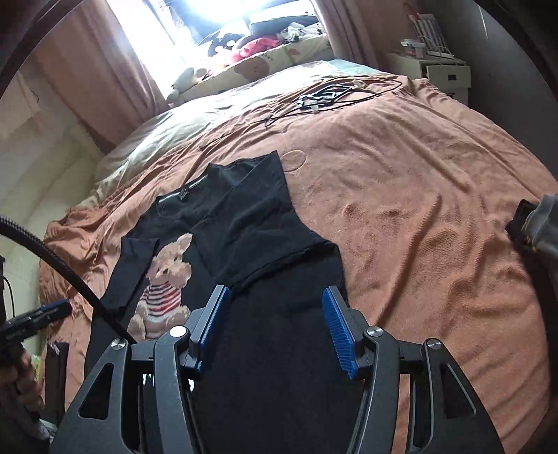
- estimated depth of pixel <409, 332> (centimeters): 17.1
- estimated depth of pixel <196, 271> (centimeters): 34.8
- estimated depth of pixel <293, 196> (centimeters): 35.7
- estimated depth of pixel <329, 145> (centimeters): 38.7
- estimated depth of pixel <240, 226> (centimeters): 35.9
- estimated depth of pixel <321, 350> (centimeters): 19.5
